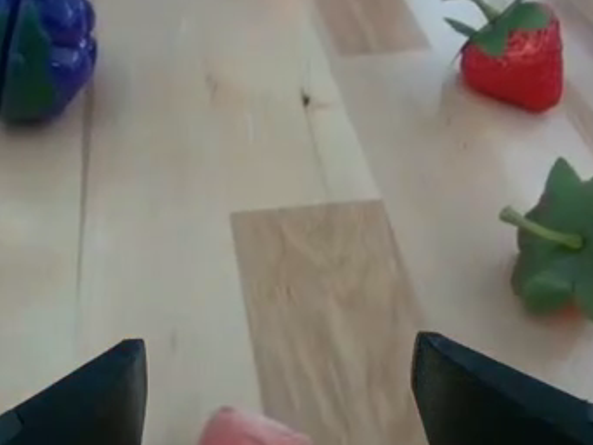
What is the distance between the spot at pixel column 197, row 42 and the spot at pixel column 176, row 397, measured point to point, in centimeters? -> 14.7 cm
What is the distance between the spot at pixel column 576, row 216 and the spot at pixel column 411, row 9, measured point to point, in centimeters? -> 14.2 cm
What is the distance between the spot at pixel column 181, row 442 and the spot at pixel column 359, row 372, measured point to point, in centimeters? -> 4.6 cm
What's the distance to the spot at pixel column 359, row 372 from the camera position, in centimeters? -> 13.8 cm
Compute the depth of the spot at pixel column 239, row 230 in camera coordinates. (in centimeters) -> 16.3 cm
